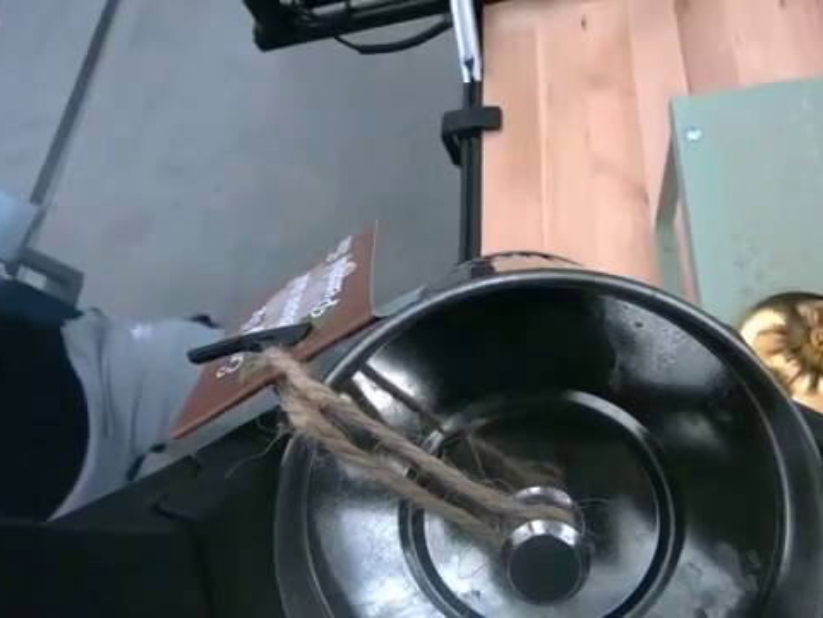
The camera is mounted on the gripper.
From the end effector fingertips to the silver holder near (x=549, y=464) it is 0.031 m.
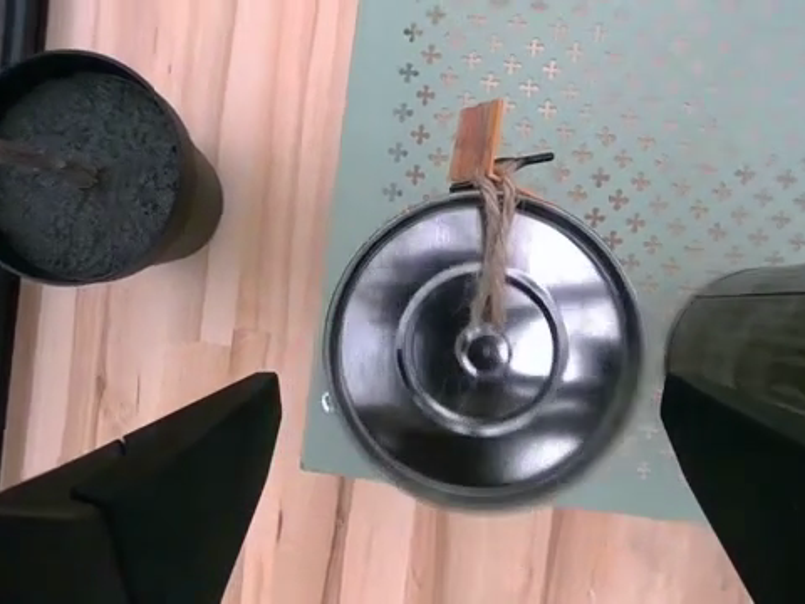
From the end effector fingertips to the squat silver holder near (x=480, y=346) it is 0.020 m.
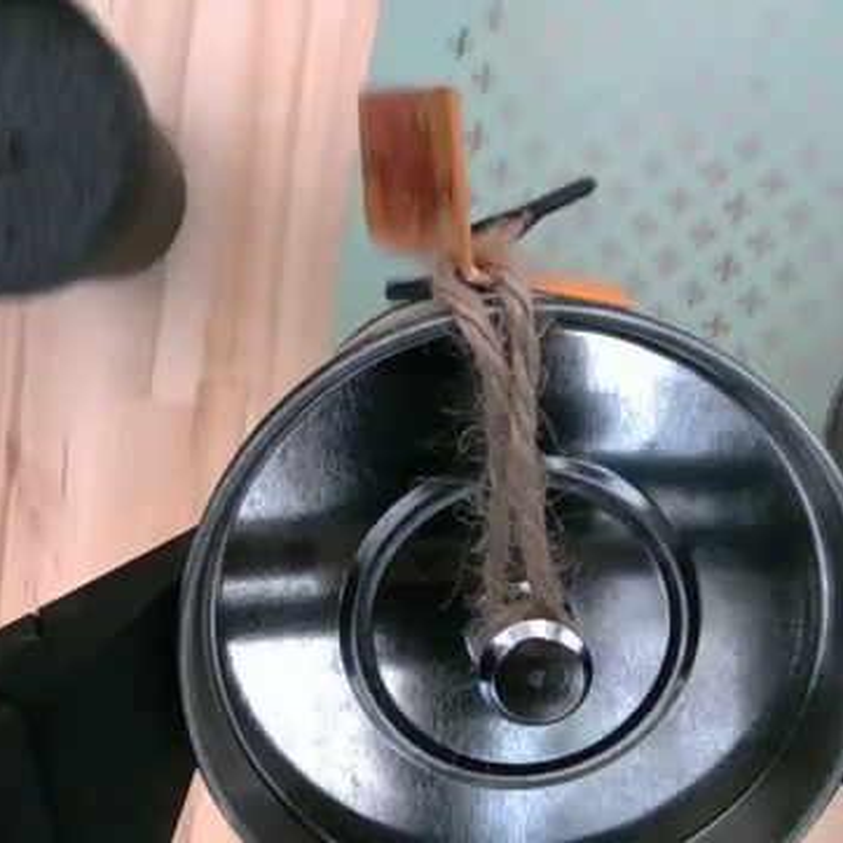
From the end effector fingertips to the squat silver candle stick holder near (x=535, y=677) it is 0.031 m.
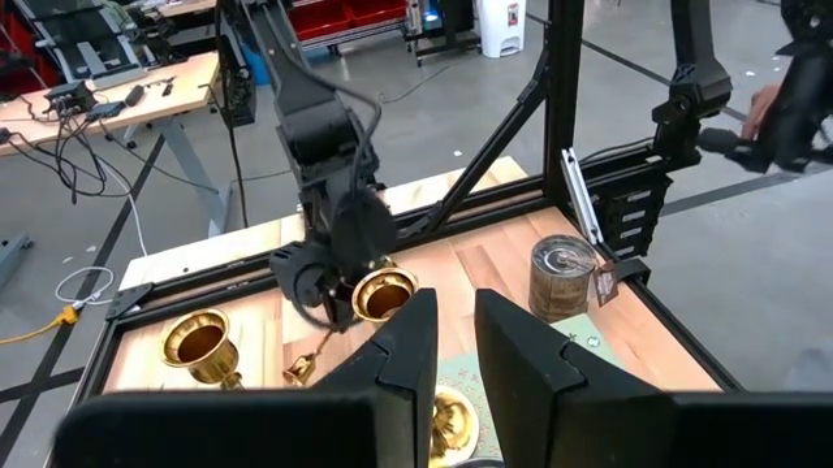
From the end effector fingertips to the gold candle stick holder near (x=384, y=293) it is 0.109 m.
